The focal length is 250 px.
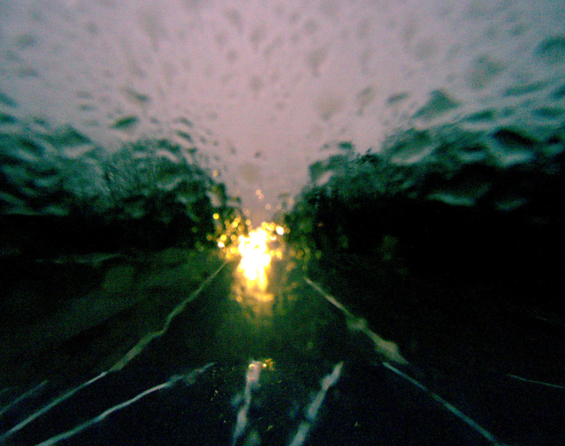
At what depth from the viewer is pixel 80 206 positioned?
59349 mm

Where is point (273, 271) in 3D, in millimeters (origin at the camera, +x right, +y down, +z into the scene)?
(-501, 2138, 10993)

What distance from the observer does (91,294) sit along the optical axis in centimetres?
717

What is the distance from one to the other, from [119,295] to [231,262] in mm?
7657

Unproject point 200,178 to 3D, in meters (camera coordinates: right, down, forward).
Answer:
(-13.75, -7.28, 40.35)

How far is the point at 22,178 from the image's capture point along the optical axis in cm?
2835

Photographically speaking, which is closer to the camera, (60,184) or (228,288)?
(228,288)

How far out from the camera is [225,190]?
61.0 metres

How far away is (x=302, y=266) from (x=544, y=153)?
22.9 meters

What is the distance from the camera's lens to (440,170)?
24.3 meters

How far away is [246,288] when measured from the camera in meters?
7.41

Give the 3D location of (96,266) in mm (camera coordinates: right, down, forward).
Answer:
(-11415, 2634, 14099)

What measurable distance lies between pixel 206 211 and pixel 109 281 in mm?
50801

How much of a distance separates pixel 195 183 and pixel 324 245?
27639mm

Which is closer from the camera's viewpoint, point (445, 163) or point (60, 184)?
point (445, 163)

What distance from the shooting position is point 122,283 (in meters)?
8.79

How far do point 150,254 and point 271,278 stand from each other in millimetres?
19165

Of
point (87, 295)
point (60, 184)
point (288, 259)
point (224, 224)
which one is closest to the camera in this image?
point (87, 295)

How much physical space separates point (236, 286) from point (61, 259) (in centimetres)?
2234

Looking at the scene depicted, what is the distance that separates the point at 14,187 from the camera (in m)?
28.8

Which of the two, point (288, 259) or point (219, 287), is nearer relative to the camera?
point (219, 287)

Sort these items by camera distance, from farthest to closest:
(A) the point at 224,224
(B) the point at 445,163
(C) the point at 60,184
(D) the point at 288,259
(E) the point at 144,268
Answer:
(A) the point at 224,224
(C) the point at 60,184
(B) the point at 445,163
(D) the point at 288,259
(E) the point at 144,268

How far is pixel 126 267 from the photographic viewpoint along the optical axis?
14.1 meters
